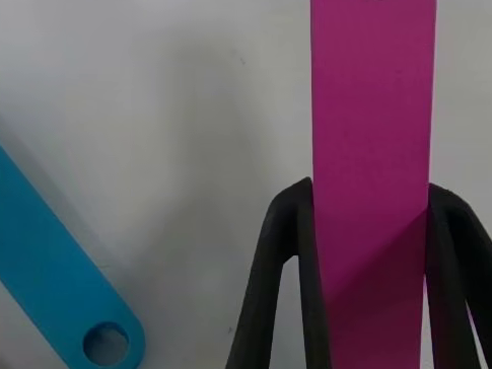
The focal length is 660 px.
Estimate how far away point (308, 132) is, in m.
0.186
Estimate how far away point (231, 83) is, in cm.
18.3
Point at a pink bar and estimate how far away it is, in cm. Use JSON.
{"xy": [372, 105], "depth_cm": 11.2}
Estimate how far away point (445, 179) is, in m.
0.194
